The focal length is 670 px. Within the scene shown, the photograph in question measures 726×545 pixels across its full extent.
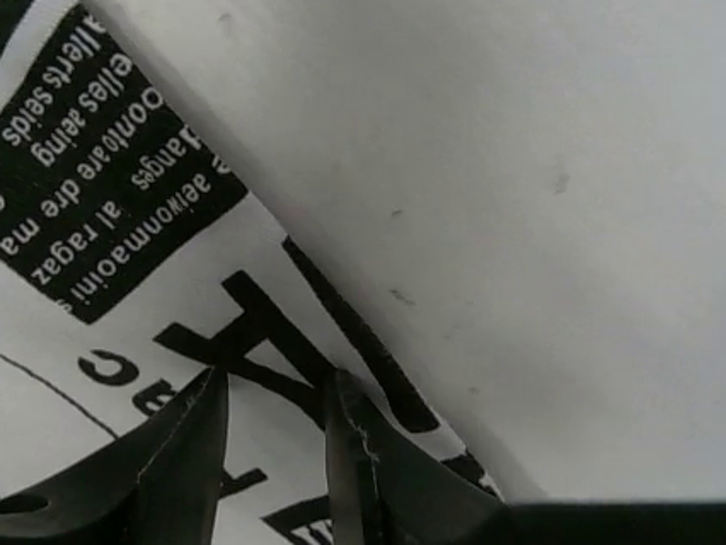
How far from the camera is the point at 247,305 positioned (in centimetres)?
13.7

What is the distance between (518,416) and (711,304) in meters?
0.04

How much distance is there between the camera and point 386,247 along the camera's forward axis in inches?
4.78

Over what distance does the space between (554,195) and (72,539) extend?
3.47 inches

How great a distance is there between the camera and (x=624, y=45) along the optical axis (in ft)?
0.32

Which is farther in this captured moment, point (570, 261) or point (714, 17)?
point (570, 261)

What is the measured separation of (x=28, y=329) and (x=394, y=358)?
8.3 centimetres

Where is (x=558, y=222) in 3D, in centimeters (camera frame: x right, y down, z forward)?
(3.2, -0.8, 11.5)

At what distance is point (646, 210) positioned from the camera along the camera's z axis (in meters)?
0.11

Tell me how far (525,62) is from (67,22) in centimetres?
7.3

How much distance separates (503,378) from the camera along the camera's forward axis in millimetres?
137

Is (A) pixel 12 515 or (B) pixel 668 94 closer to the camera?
(A) pixel 12 515

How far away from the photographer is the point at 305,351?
0.14 meters

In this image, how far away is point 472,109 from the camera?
0.11 meters

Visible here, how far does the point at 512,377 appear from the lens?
0.14 meters

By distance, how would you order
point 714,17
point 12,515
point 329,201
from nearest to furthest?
point 12,515 → point 714,17 → point 329,201

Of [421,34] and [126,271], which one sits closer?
[421,34]

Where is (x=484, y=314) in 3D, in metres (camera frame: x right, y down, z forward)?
(0.023, 0.008, 0.128)

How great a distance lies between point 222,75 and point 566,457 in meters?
0.11

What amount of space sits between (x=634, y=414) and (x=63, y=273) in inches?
4.77

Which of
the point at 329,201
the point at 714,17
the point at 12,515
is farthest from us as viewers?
the point at 329,201

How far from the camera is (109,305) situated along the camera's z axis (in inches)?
5.50

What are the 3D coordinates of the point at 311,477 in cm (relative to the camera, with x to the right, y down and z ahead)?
(-1.3, 5.2, 16.5)
